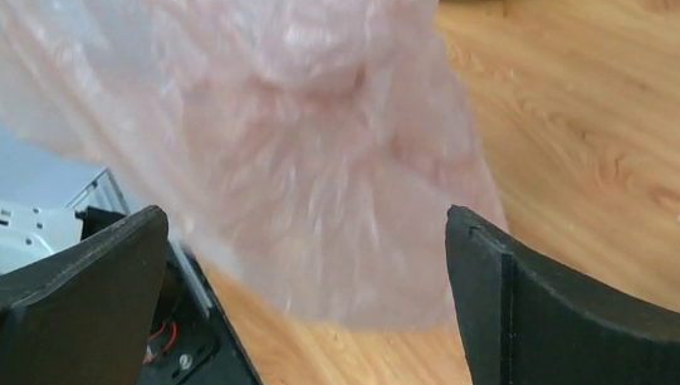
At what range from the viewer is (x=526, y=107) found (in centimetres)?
53.8

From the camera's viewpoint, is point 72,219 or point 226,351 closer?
point 72,219

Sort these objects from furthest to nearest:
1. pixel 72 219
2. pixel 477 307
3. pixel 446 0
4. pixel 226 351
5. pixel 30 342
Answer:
pixel 446 0, pixel 226 351, pixel 72 219, pixel 477 307, pixel 30 342

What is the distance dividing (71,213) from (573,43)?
1.729 ft

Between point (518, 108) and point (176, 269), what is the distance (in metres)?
0.42

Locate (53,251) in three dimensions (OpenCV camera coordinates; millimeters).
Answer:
(-253, 51, 475)

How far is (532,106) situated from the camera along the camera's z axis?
0.54 metres

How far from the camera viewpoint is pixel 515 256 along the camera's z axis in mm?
106

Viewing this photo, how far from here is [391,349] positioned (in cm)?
47.9

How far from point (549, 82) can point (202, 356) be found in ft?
1.47

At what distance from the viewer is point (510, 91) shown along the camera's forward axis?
1.823 ft

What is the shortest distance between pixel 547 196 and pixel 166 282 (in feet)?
1.31

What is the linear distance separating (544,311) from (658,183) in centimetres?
42.5

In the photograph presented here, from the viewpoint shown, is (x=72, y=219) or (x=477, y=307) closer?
(x=477, y=307)

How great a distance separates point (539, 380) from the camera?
0.09 m

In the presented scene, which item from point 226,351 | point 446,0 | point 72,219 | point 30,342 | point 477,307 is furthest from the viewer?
point 446,0

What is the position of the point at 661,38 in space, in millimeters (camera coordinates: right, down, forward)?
(306, -146, 506)

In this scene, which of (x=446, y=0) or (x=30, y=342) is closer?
(x=30, y=342)

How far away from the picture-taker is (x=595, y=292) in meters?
0.09

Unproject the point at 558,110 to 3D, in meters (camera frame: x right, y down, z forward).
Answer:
(0.211, -0.080, 0.520)

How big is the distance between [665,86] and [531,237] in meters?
0.18

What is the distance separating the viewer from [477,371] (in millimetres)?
124

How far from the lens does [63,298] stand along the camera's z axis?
0.299ft
